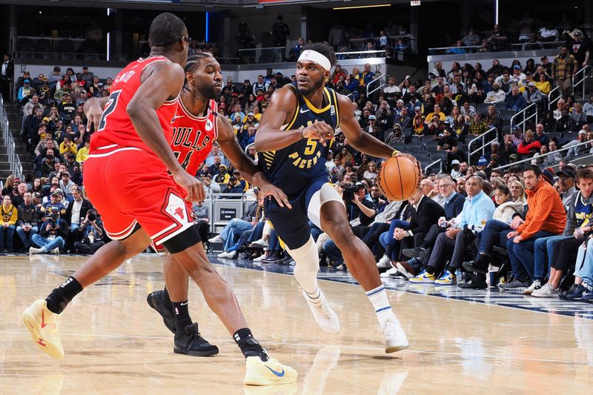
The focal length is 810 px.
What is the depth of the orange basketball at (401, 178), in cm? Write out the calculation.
Endpoints: (399, 155), (399, 201)
Actual size: about 30.8 cm
Size in the image = 201 - 155 = 46 px
Depth = focal length * actual size / size in the image = 810 * 30.8 / 46 = 542.3 cm
